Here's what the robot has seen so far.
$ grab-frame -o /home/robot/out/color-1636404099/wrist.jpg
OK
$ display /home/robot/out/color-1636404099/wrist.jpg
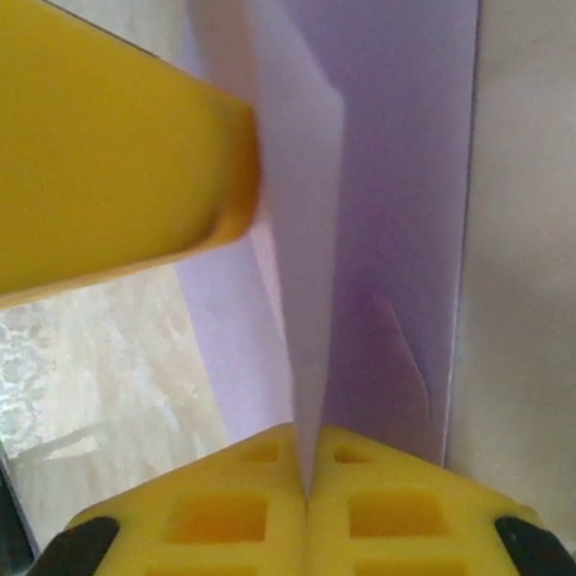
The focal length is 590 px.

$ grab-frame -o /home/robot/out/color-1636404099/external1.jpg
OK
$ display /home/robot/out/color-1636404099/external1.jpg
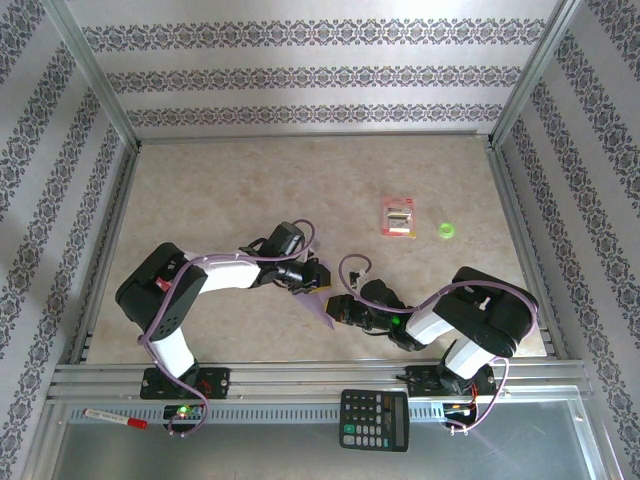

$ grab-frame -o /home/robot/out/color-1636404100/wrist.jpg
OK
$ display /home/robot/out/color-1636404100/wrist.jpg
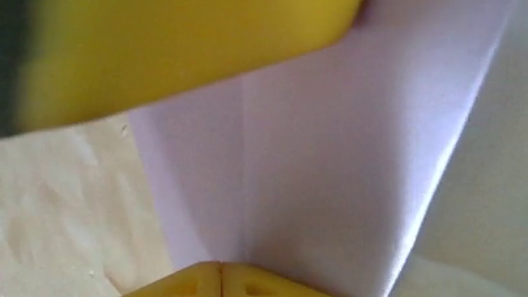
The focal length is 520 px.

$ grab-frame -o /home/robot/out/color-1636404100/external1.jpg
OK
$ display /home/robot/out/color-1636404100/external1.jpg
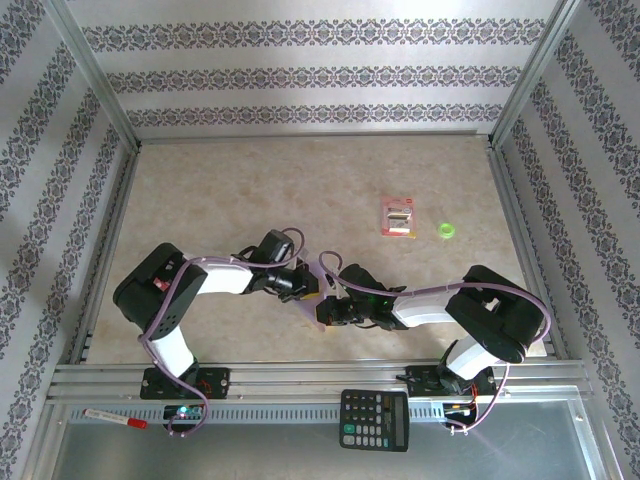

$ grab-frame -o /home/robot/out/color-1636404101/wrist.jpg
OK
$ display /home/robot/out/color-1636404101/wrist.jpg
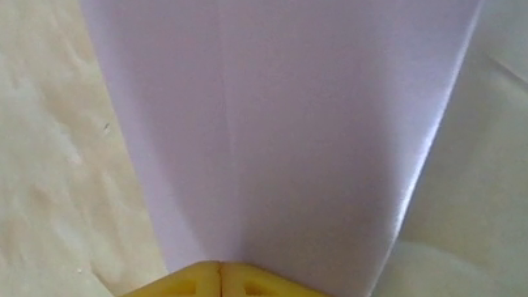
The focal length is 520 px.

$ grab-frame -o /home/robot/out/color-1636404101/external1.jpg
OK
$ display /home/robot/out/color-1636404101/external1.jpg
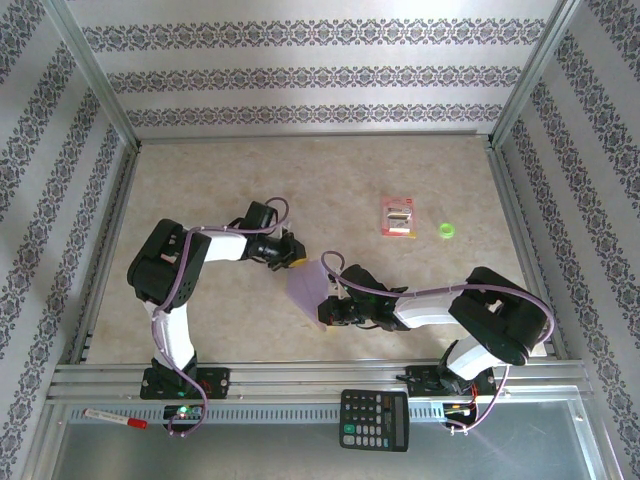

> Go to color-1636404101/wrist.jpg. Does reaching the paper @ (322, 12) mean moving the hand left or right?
Right
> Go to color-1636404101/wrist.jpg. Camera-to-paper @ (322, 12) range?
7.8 centimeters
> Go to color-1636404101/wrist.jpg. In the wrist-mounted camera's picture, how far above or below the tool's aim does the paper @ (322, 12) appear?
5.0 centimeters up
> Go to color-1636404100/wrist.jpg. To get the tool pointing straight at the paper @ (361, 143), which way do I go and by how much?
2.1 centimeters to the right, then 3.3 centimeters up
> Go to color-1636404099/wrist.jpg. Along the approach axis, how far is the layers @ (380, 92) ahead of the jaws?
3.1 centimeters
